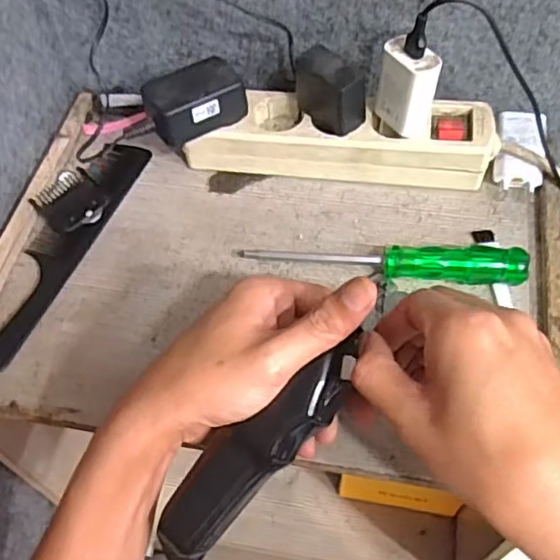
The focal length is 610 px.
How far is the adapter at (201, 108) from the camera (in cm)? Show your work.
Edge pixels: (151, 121), (240, 78)
True size across the view ~ 7.3 cm
Apparent size = sqrt((240 - 151)**2 + (121 - 78)**2) = 99 px
Depth = focal length * true size / apparent size = 610 * 7.3 / 99 = 45.0 cm
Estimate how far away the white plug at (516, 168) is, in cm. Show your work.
Edge pixels: (522, 111), (515, 188)
True size across the view ~ 5.8 cm
Apparent size = sqrt((522 - 515)**2 + (188 - 111)**2) = 77 px
Depth = focal length * true size / apparent size = 610 * 5.8 / 77 = 45.9 cm
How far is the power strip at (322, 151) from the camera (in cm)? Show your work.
Edge pixels: (183, 145), (490, 165)
True size across the view ~ 23.7 cm
Apparent size = sqrt((490 - 183)**2 + (165 - 145)**2) = 308 px
Depth = focal length * true size / apparent size = 610 * 23.7 / 308 = 46.9 cm
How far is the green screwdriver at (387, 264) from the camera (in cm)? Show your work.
Edge pixels: (240, 257), (530, 257)
True size across the view ~ 20.0 cm
Apparent size = 530 - 240 = 290 px
Depth = focal length * true size / apparent size = 610 * 20.0 / 290 = 42.1 cm
